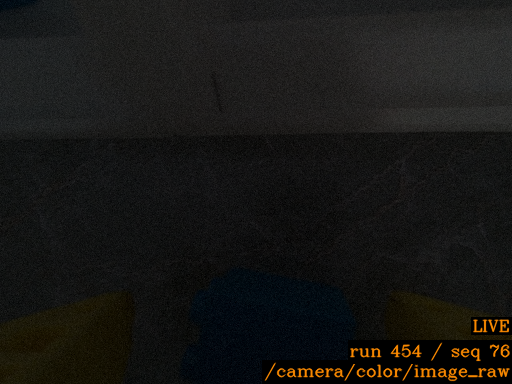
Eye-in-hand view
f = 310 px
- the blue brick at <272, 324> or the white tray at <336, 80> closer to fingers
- the blue brick
